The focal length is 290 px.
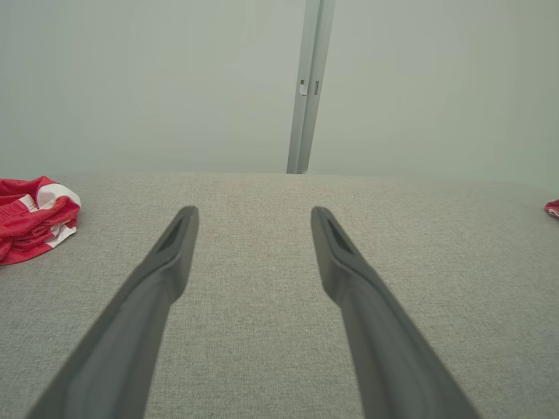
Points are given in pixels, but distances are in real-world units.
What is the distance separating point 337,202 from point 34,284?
1.256 ft

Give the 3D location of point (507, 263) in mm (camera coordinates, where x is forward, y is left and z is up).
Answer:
(354, -262, -62)

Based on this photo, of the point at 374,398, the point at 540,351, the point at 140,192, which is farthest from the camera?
the point at 140,192

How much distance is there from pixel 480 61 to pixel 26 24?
1157 mm

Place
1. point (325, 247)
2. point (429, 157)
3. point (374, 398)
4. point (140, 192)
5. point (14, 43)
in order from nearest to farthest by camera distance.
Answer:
point (374, 398) < point (325, 247) < point (140, 192) < point (14, 43) < point (429, 157)

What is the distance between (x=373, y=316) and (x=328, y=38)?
790 mm

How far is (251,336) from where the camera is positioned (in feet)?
0.76

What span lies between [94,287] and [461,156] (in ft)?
3.43

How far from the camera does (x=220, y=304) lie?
25.2 centimetres

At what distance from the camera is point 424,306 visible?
0.923 feet

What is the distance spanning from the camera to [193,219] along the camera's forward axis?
95 millimetres

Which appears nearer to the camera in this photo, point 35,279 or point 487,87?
point 35,279

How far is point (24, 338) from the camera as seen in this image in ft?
0.65

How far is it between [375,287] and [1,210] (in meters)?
0.38

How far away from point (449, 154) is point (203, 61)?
2.577 feet

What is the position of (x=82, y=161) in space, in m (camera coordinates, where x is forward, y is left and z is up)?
(0.741, 0.561, 0.138)

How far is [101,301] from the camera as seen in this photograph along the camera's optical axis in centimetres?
23.6

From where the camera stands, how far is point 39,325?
209 mm

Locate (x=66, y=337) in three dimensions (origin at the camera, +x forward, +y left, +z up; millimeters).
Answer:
(206, 169, -103)

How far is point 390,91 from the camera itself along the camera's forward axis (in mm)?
803

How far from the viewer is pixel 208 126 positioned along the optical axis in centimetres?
75.7

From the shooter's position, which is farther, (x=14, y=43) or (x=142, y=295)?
(x=14, y=43)
